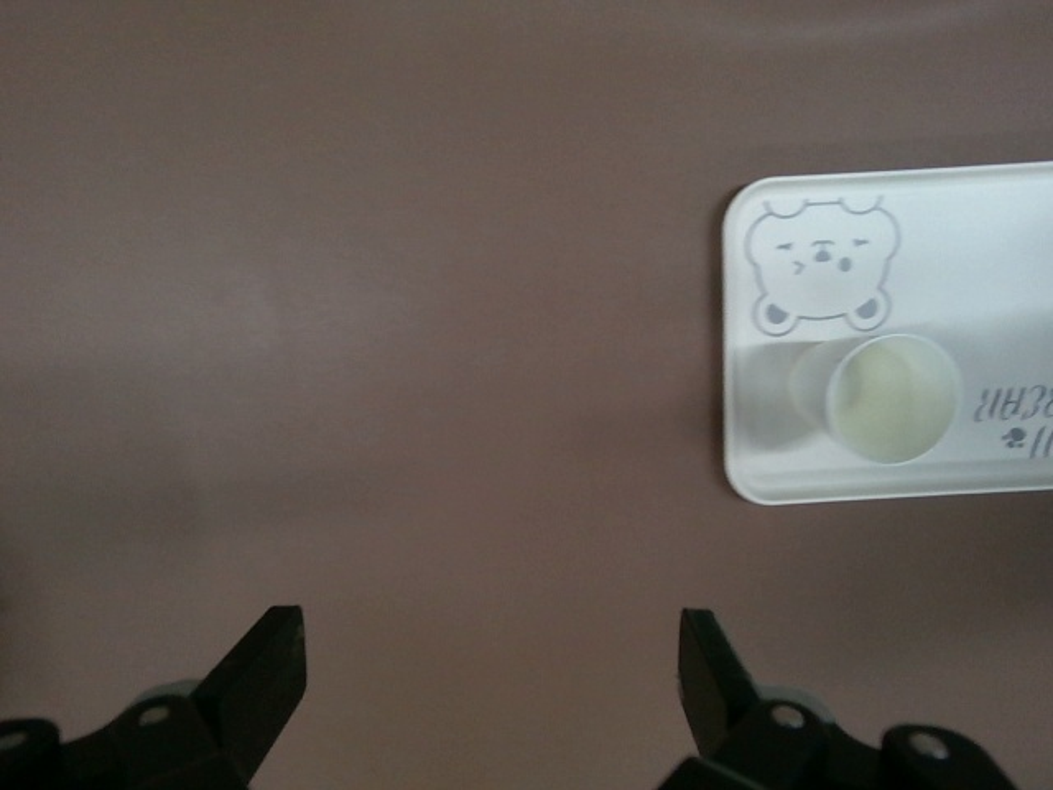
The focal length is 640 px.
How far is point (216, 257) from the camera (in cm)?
43.3
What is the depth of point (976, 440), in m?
0.447
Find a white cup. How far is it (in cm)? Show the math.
Position in the image: (882, 394)
Edges: (876, 338), (876, 461)
Size in the image = 461 - 338 = 123 px
Physical size ≈ 8.4 cm
Distance from the camera = focal length * physical size / size in the image = 640 * 8.4 / 123 = 43.7 cm
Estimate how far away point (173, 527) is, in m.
0.465
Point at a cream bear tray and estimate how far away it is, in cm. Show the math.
Position in the image: (933, 254)
Edges: (888, 173), (888, 496)
Size in the image = 496 - 173 = 323 px
Physical size ≈ 22.0 cm
Distance from the camera = focal length * physical size / size in the image = 640 * 22.0 / 323 = 43.6 cm
